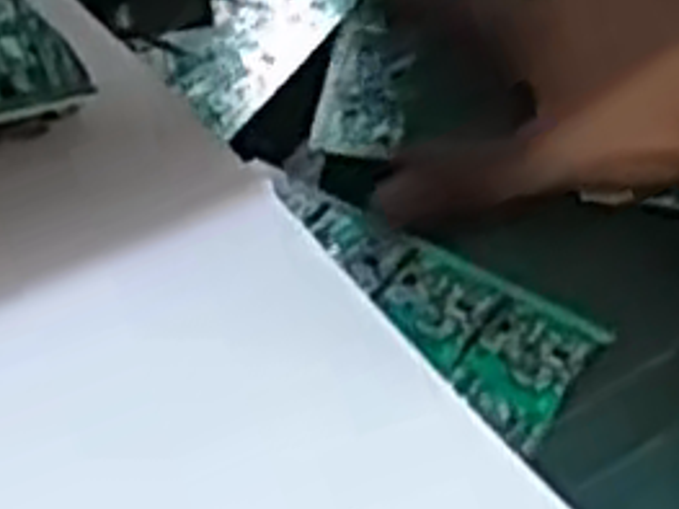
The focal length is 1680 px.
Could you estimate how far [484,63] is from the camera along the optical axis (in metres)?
0.581

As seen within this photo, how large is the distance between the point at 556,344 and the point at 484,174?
6.3 centimetres

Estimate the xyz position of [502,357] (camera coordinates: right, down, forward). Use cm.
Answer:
(5.0, 3.2, 51.3)

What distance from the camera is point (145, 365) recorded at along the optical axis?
1.258ft

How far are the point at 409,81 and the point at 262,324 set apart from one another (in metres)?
0.226

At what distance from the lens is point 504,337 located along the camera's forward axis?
51.9cm

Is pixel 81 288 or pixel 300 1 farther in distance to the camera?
pixel 300 1

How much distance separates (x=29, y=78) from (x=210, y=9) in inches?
7.48

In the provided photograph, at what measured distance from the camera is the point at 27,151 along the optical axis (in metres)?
0.425

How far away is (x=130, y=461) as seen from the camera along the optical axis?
370 millimetres

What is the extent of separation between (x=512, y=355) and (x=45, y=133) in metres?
0.164

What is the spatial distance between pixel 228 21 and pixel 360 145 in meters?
0.071

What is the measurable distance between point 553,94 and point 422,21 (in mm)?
69

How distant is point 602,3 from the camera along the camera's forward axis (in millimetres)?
585

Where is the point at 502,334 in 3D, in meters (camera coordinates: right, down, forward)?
(0.051, 0.025, 0.520)

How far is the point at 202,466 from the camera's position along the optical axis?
36.7 cm

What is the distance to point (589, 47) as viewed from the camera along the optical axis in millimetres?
565

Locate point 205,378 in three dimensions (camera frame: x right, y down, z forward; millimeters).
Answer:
(-30, 28, 379)

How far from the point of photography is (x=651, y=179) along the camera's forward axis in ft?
1.732
